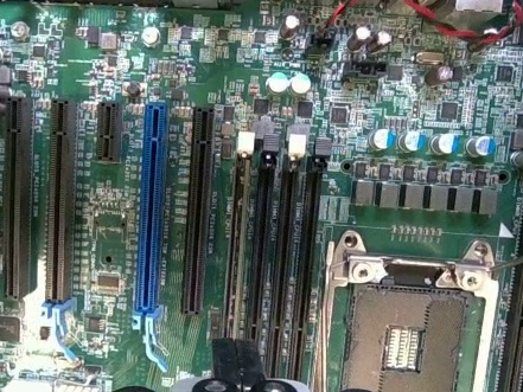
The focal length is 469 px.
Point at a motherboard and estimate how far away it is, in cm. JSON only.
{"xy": [102, 239], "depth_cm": 21.1}
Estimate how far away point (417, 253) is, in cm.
20.3
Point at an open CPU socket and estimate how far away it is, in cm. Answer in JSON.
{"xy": [404, 333], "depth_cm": 20.6}
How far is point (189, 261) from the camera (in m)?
0.20
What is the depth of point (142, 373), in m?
0.22
